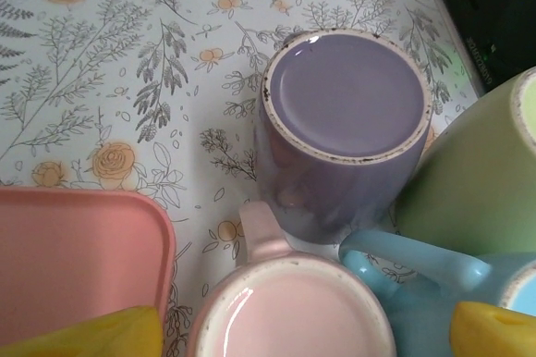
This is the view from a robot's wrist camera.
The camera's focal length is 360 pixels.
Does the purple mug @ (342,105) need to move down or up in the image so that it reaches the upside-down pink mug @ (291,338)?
down

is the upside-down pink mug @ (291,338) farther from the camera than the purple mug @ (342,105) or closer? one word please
closer

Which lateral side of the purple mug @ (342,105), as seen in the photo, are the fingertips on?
left

